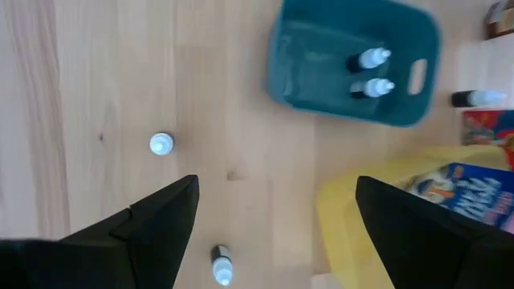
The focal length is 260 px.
To tow the blue cereal carton at (470, 189) further from the centre of the photo, which side of it should the rope be tied to, right or left? Right
From the camera's view, if the gripper moved a little rightward, would the space between it and the tiny bottle at (365, 61) get smaller or larger? Smaller
Is the tiny bottle at (365, 61) more or less of a hazard to an arm working on the right side of the view than to one on the left? More
